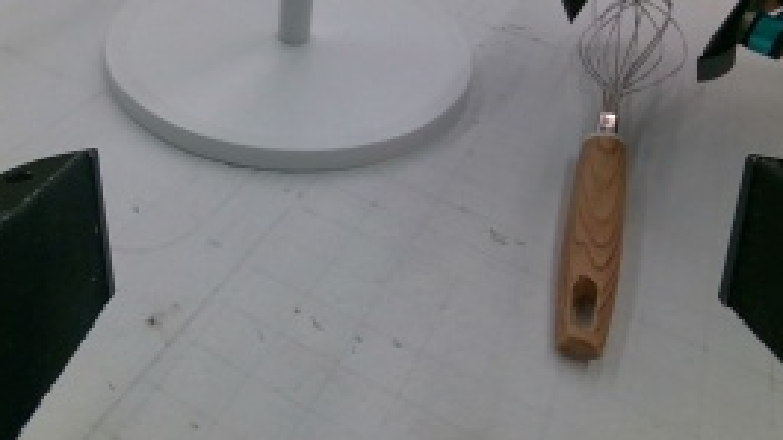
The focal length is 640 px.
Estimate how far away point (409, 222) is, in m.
0.284
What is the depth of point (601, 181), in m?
0.286
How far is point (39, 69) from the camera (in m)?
0.345
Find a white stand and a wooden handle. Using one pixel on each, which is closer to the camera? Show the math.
White stand: at (270, 90), depth ≈ 33.4 cm
Wooden handle: at (598, 202), depth ≈ 27.7 cm
Depths: 27.7 < 33.4
Answer: wooden handle
